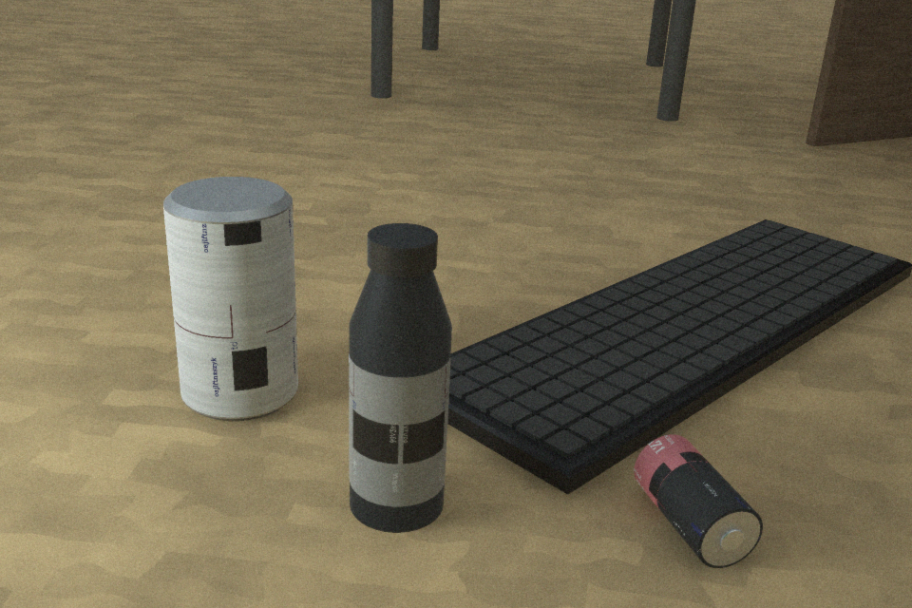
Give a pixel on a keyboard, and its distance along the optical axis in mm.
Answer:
(655, 348), 579 mm

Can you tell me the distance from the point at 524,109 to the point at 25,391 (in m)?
0.82

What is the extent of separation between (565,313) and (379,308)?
24.8cm

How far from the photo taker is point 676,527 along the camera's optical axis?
428mm

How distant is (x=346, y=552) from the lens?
1.375 feet

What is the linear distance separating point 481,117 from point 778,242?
1.659ft

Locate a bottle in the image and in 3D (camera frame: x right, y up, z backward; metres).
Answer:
[399,383], at (-0.024, -0.034, -0.399)

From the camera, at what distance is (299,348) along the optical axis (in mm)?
593

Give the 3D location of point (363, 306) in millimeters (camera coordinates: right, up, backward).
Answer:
(-40, -1, -399)

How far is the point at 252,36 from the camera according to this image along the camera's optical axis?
1.62 meters

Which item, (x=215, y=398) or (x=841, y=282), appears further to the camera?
(x=841, y=282)

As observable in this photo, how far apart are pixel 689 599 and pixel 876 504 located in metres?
0.13

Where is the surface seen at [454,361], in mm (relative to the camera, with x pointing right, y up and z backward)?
(-1, -34, -551)

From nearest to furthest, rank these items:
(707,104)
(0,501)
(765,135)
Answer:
(0,501), (765,135), (707,104)

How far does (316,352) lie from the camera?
588 mm

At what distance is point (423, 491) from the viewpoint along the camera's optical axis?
42.8 cm

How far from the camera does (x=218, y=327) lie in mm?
483

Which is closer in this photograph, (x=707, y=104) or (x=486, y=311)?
(x=486, y=311)

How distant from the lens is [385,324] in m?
0.39
